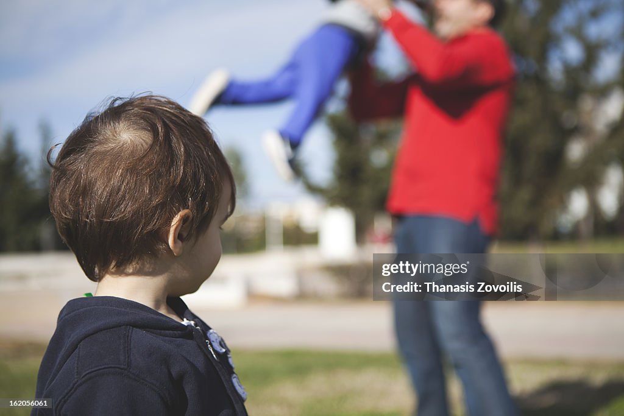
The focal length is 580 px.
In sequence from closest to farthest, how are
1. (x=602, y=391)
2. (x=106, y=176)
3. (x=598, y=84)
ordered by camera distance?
(x=106, y=176)
(x=602, y=391)
(x=598, y=84)

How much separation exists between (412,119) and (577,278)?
774 centimetres

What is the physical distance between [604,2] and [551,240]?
803 centimetres

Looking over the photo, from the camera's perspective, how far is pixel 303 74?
8.98ft

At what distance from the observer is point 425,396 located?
8.49 ft

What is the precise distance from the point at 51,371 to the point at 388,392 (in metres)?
2.95

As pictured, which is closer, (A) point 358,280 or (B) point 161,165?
(B) point 161,165

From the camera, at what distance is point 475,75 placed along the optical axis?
8.19 ft

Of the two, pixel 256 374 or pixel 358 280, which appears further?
pixel 358 280

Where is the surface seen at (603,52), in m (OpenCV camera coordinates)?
(7.03, -3.76, 13.97)

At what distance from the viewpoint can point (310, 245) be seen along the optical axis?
32.2m

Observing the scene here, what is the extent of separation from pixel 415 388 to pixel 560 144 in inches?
483

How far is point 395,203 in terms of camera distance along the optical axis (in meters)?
2.64

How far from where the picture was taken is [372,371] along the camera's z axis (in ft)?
14.4

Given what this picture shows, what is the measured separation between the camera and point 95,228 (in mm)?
1130

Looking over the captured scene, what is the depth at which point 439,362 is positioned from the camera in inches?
103

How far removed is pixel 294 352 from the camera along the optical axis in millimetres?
5418

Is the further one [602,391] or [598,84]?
[598,84]

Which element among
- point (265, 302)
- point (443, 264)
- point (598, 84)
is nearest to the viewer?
point (443, 264)

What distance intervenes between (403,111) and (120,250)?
2.25 meters

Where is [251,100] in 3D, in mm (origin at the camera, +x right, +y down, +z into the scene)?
(-293, -518, 2795)

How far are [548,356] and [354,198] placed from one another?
9040 millimetres

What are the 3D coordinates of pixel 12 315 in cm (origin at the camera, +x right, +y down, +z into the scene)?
(-465, 166, 898)
